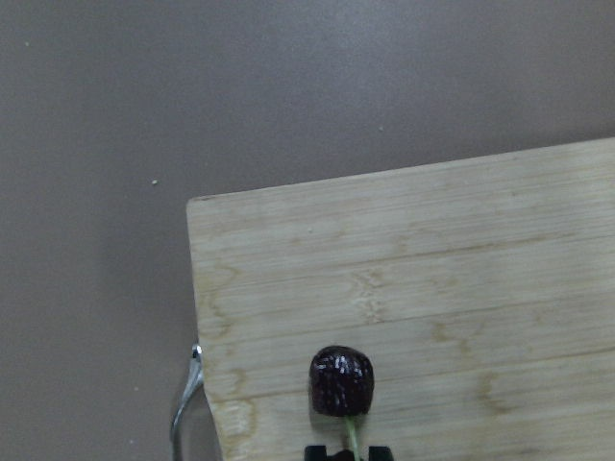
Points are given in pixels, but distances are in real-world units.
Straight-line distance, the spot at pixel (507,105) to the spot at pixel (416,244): 0.086 meters.
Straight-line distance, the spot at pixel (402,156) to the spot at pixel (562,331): 0.101 meters.
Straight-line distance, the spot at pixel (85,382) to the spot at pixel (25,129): 0.128 meters.
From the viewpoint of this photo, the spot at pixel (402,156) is 0.211 meters away.
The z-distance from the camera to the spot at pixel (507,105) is 0.212 meters.
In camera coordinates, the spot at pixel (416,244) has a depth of 0.186 meters.
